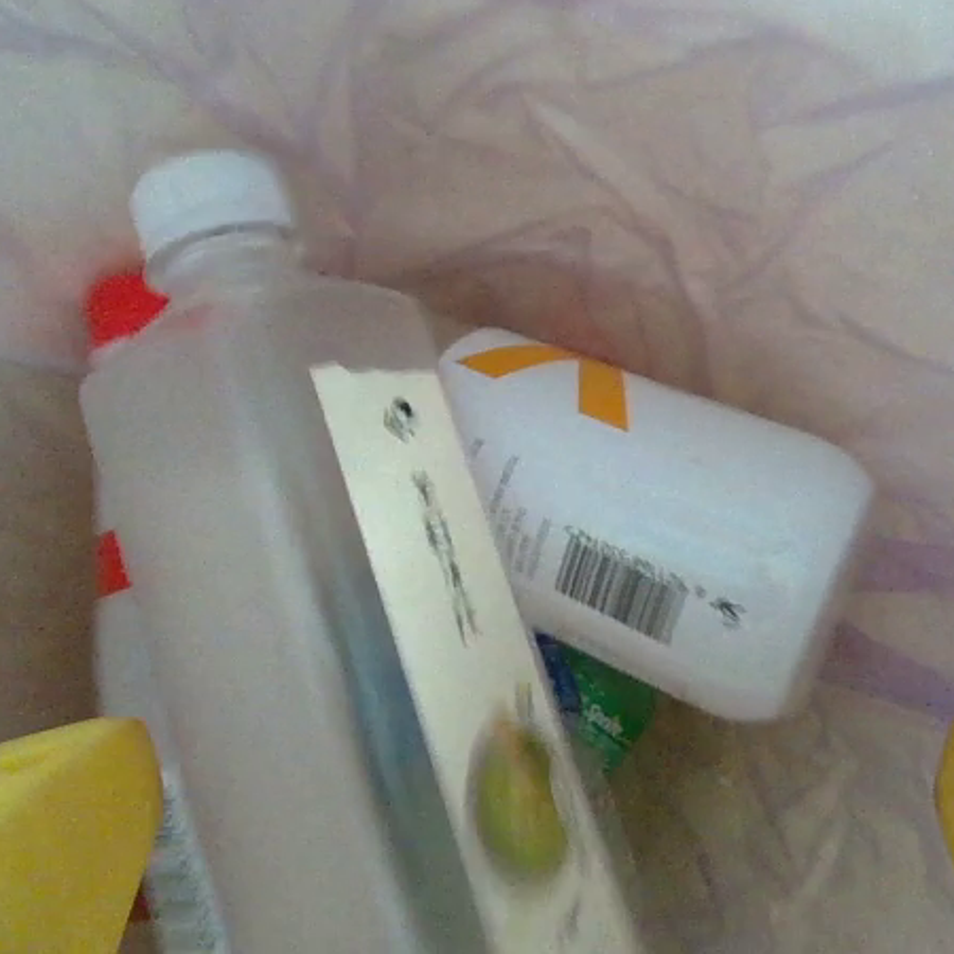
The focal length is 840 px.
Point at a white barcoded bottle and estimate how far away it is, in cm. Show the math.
Location: (662, 531)
Edges: (583, 649), (674, 389)
Size in pixels = √((674 - 583)² + (649 - 389)²) = 275 px
Physical size ≈ 5.9 cm
Depth = focal length · physical size / size in pixels = 840 · 5.9 / 275 = 18.0 cm
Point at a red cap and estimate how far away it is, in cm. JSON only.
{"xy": [126, 308], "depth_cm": 18.2}
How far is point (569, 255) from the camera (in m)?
0.20
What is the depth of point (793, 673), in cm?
15.8
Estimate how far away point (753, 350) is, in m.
0.18
